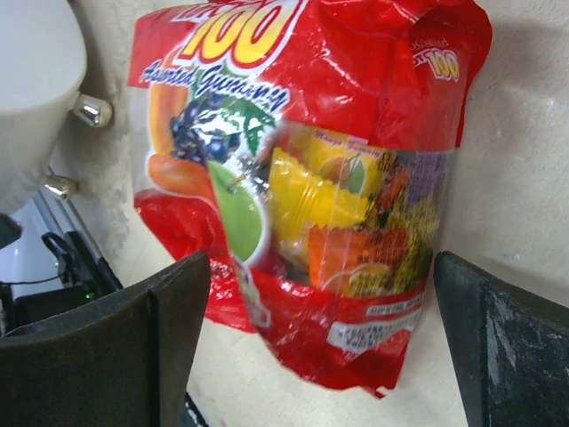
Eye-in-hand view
- Can you confirm the jaws are lined up with the bag at (299, 93) to within 1 inch?
- No
